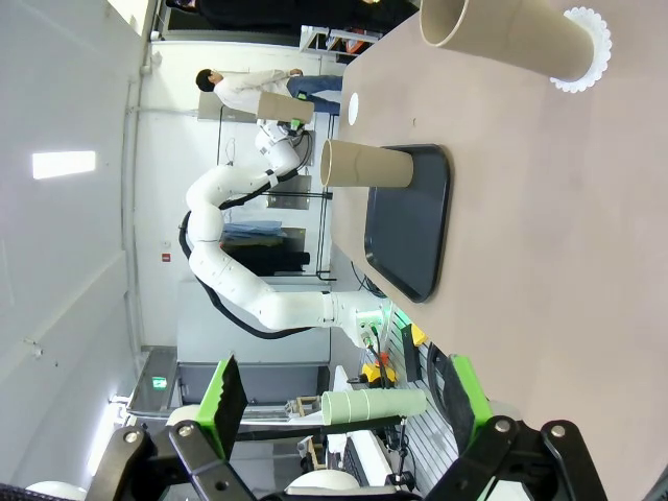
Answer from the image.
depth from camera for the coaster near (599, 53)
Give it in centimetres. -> 25.9 centimetres
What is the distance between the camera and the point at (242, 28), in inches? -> 88.9 inches
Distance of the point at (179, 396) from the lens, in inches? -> 174.6 inches
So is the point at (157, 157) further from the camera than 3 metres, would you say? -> yes
